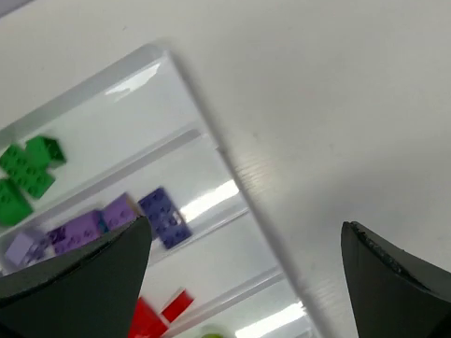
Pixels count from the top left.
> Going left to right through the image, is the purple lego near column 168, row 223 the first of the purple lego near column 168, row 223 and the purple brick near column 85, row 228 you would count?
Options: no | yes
no
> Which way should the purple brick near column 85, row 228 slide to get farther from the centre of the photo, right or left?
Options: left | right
left
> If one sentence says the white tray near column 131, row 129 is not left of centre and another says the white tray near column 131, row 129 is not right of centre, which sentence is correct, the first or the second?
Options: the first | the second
the second
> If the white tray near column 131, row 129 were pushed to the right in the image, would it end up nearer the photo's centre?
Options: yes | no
yes
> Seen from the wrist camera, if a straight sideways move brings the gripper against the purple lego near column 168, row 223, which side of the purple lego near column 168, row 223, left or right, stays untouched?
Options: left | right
left
